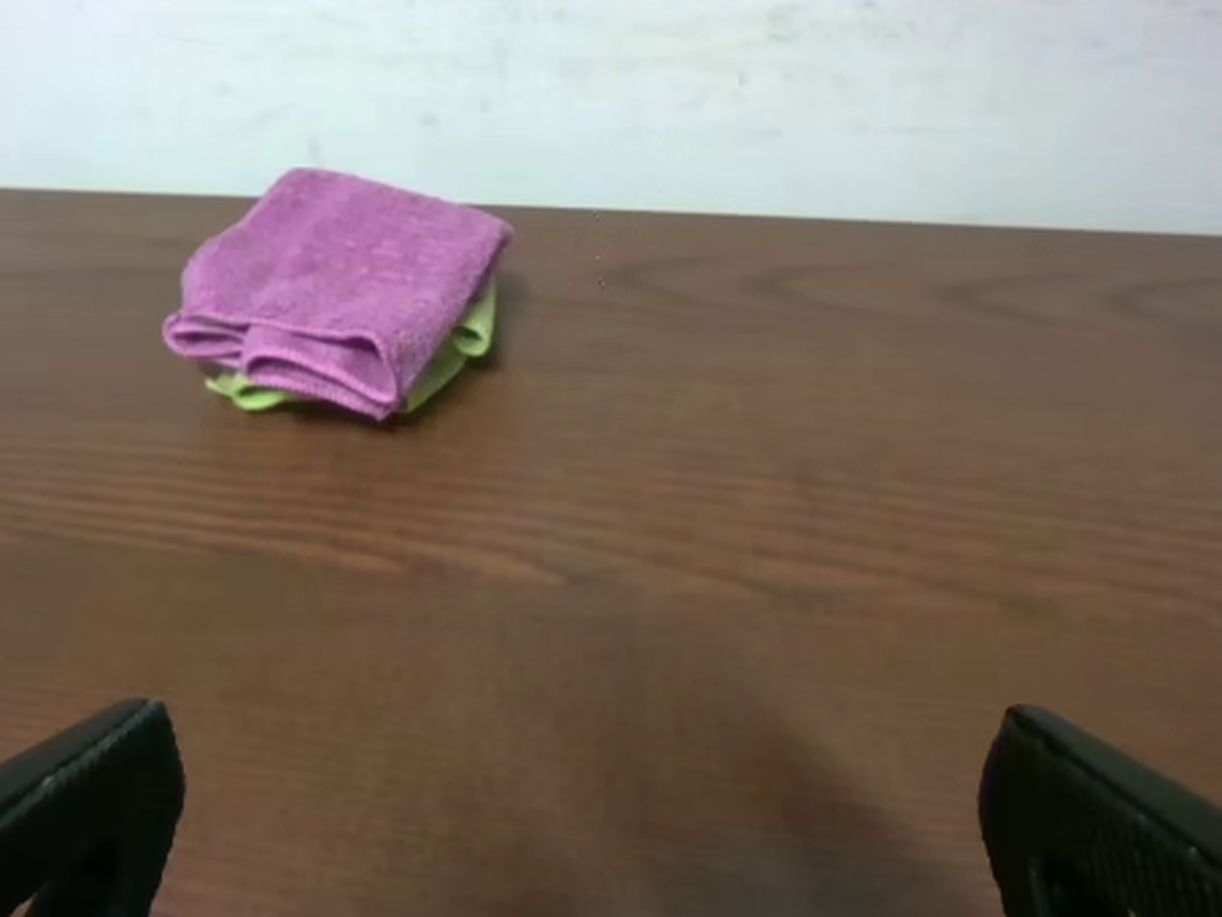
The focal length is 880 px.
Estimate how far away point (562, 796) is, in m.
0.259
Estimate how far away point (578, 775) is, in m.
0.264
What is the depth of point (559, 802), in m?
0.257
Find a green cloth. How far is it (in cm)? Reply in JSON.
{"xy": [468, 343], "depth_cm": 41.3}
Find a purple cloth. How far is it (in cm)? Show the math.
Pixel: (330, 287)
Opposite edges: (202, 251), (454, 321)
Size in pixels = sqrt((454 - 202)^2 + (321 - 251)^2) = 262 px
Real size: about 12.3 cm
Depth = focal length * real size / size in pixels = 880 * 12.3 / 262 = 41.3 cm
